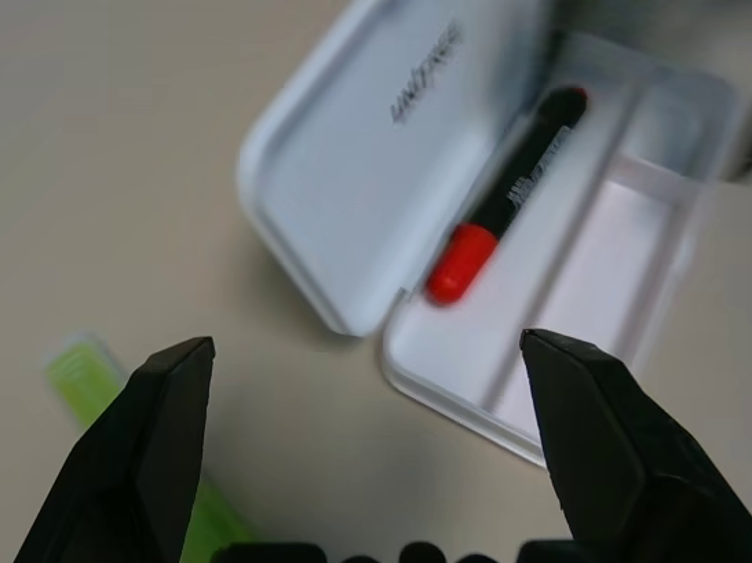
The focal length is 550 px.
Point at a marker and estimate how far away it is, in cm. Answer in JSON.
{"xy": [479, 233], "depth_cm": 20.5}
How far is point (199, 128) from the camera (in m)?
0.242
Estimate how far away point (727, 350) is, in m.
0.205
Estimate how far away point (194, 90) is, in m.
0.251
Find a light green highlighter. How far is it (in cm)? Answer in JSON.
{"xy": [84, 375], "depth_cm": 19.7}
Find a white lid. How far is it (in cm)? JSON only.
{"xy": [360, 164], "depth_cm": 17.1}
